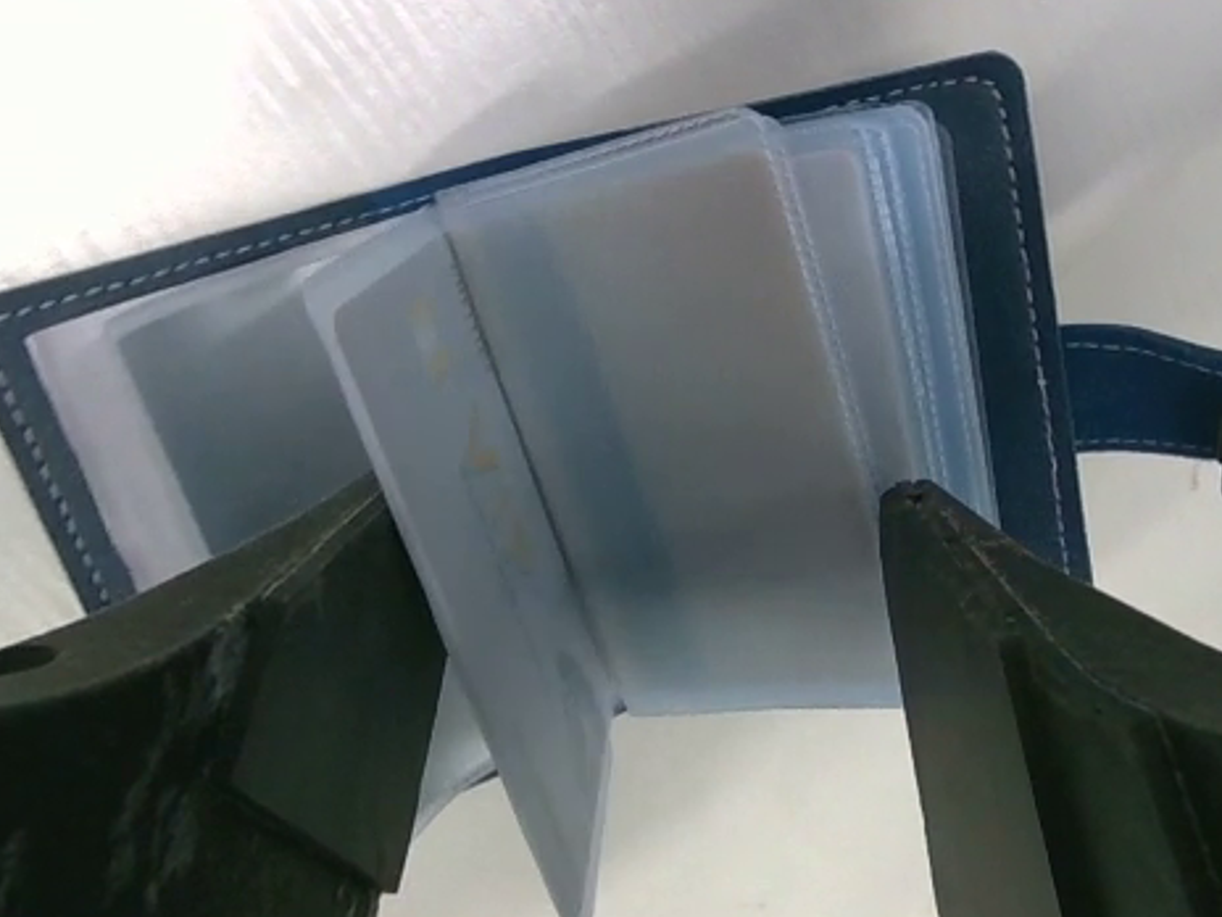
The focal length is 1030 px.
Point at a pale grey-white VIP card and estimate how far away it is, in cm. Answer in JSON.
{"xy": [385, 301], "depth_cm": 13.1}
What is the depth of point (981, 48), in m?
0.187
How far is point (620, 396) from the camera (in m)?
0.151
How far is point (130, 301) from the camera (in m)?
0.149
